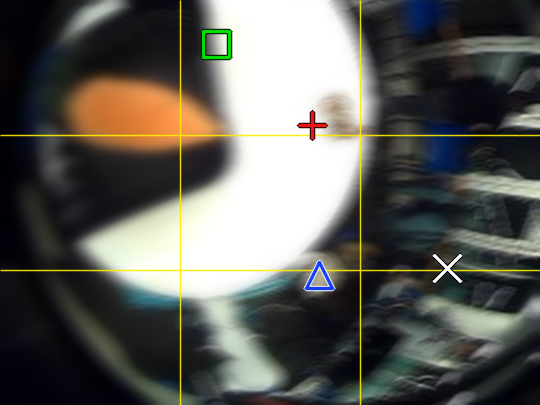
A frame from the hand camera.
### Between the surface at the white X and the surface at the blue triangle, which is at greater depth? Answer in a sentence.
Out of the surface at the white X and the surface at the blue triangle, the one further from the camera is the surface at the white X.

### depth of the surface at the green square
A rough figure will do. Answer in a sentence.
The distance between the camera and the surface at the green square comes out to 24 cm.

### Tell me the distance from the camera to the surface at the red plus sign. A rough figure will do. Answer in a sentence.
As far as I can tell, the surface at the red plus sign is 40 cm from the camera.

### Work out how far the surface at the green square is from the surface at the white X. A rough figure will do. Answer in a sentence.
The actual distance between the surface at the green square and the surface at the white X is close to 379 cm.

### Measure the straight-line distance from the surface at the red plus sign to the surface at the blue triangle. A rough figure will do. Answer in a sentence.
Between the surface at the red plus sign and the surface at the blue triangle, the distance is 123 cm.

